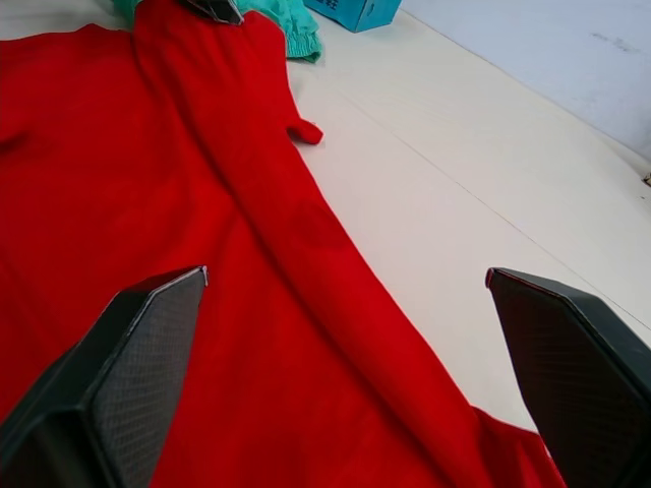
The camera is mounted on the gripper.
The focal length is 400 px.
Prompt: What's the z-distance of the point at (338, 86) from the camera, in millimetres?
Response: 397 millimetres

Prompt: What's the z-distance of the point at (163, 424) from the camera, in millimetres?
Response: 75 millimetres

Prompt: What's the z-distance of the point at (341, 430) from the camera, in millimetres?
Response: 164 millimetres

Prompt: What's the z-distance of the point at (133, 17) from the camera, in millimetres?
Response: 341 millimetres

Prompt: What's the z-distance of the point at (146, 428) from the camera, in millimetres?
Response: 68 millimetres

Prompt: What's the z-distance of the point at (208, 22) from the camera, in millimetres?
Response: 311 millimetres

